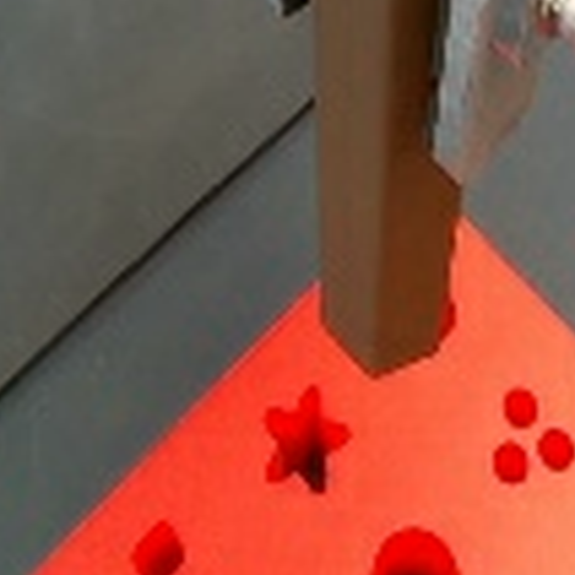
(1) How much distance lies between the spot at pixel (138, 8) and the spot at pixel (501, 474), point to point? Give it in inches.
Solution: 10.1 in
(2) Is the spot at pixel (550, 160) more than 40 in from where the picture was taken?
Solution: no
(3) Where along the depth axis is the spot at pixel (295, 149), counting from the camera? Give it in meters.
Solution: 0.498 m
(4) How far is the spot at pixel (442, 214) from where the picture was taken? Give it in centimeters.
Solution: 17.1 cm
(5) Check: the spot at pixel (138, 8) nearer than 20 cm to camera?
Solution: no
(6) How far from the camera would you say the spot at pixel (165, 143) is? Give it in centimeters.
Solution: 46.5 cm
